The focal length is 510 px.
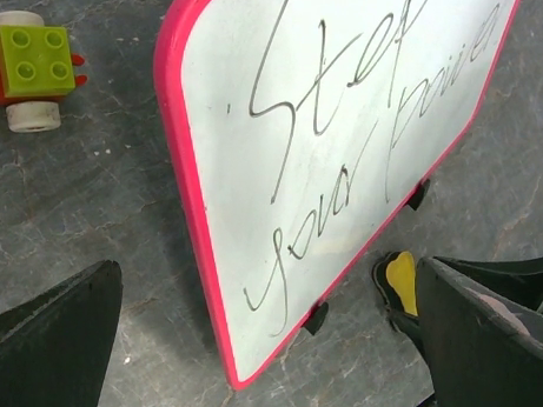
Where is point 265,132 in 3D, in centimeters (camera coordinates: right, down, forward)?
(-0.2, -2.7, 19.3)

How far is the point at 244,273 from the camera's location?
0.244 m

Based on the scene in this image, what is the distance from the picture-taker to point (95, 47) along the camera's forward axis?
0.318m

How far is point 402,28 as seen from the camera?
0.247 m

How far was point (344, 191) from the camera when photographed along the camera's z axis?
0.989 feet

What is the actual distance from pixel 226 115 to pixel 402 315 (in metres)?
0.311

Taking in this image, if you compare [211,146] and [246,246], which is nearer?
[211,146]

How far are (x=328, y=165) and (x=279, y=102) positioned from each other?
0.252 ft

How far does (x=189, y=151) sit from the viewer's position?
16.0cm

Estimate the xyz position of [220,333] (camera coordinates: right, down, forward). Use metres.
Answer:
(-0.026, 0.066, 0.259)

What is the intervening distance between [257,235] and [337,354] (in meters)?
0.226

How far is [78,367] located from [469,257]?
48.9 centimetres

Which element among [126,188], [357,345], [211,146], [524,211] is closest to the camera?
[211,146]

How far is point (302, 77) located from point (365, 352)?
31.2 centimetres

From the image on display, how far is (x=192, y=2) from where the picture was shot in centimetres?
12.9

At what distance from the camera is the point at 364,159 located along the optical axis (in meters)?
0.300

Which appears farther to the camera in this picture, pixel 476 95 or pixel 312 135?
pixel 476 95

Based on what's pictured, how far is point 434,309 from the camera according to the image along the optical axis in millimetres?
130

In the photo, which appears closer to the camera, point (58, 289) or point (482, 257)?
point (58, 289)

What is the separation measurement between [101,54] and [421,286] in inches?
10.23

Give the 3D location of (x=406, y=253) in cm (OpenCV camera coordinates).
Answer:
(12.4, 4.6, 46.7)

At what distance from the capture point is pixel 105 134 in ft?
1.048

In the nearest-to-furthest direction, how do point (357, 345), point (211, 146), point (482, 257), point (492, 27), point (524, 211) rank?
1. point (211, 146)
2. point (492, 27)
3. point (357, 345)
4. point (482, 257)
5. point (524, 211)
